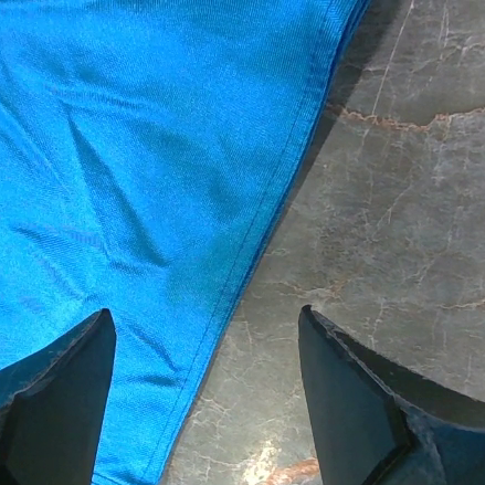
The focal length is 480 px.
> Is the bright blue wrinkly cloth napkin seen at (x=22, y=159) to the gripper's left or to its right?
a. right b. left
b.
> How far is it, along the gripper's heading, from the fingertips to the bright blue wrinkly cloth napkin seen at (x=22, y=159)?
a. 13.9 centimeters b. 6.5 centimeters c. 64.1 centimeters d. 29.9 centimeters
b.
